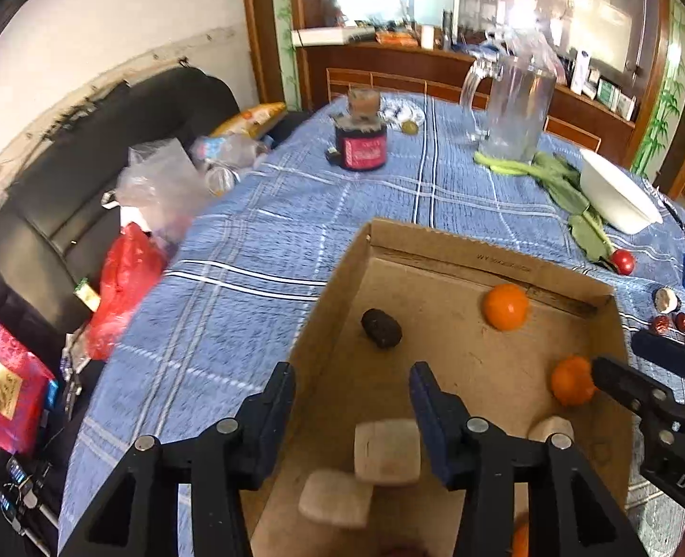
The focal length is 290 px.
Question: Hey, which is nearer the camera, the spot at pixel x=381, y=136 or the spot at pixel x=129, y=328?
Answer: the spot at pixel x=129, y=328

Question: Tell me the distance from the camera to the spot at pixel x=546, y=287. (in meters)
Answer: 0.176 m

Question: If you measured straight from the spot at pixel x=163, y=144 to the spot at pixel x=129, y=328 with a ruler, what would you get? (in meters)
Answer: 0.608 m

Question: The spot at pixel x=158, y=344 is how far from the spot at pixel x=413, y=345? (in meters)
Answer: 0.180 m

